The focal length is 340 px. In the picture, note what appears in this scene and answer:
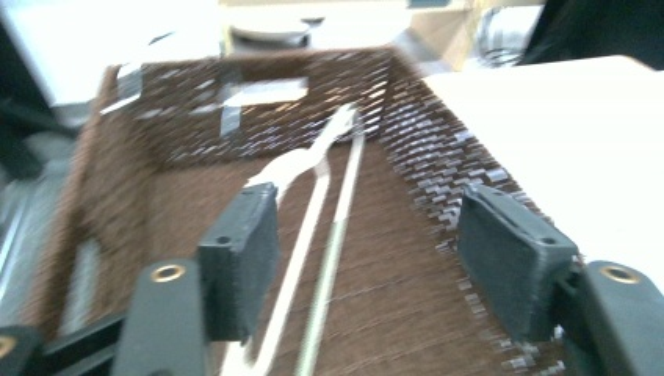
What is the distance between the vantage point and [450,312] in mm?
271

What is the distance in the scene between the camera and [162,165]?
1.137ft

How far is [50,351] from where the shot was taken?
6.1 cm

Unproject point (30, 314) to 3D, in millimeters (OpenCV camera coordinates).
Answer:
(-128, 53, 143)

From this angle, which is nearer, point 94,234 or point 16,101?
point 94,234

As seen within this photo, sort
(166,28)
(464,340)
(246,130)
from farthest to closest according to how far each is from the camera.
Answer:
1. (166,28)
2. (246,130)
3. (464,340)

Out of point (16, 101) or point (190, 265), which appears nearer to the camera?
point (190, 265)

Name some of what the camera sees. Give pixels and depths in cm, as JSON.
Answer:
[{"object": "basket wall", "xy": [437, 148], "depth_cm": 29.0}]

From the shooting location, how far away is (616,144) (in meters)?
0.45

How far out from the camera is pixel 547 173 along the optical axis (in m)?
0.40

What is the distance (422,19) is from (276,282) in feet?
6.71

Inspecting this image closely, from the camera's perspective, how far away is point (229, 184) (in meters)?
0.35

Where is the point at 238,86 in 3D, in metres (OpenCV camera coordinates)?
(-0.089, -0.096, 0.322)

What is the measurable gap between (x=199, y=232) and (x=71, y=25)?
116.8 cm

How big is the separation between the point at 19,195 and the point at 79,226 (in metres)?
1.15

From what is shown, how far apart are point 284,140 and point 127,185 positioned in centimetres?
15.9

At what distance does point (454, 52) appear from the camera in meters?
1.74

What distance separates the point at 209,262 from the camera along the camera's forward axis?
0.229 feet
